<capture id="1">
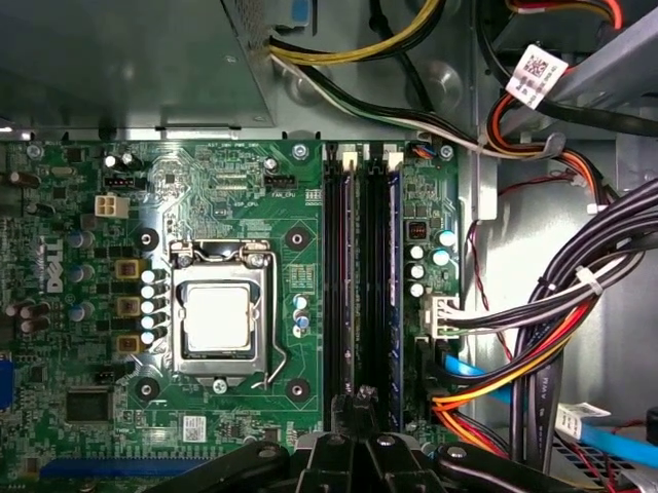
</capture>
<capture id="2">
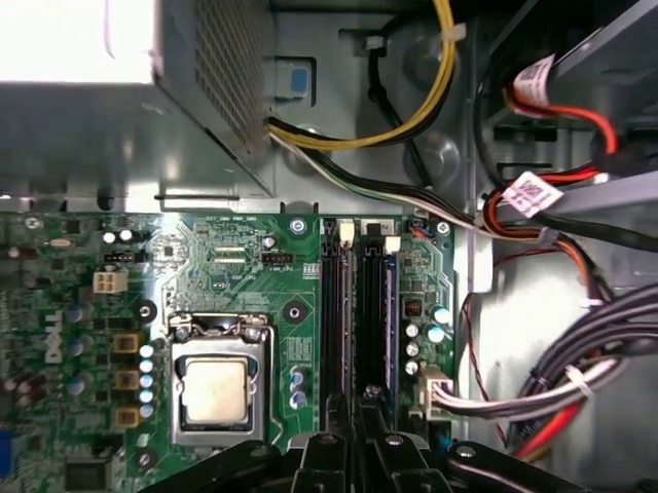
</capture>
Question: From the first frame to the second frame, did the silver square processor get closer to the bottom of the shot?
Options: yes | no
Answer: yes

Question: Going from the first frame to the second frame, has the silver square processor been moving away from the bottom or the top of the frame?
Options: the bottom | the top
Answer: the top

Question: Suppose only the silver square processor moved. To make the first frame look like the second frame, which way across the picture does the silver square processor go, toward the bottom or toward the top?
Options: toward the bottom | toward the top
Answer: toward the bottom

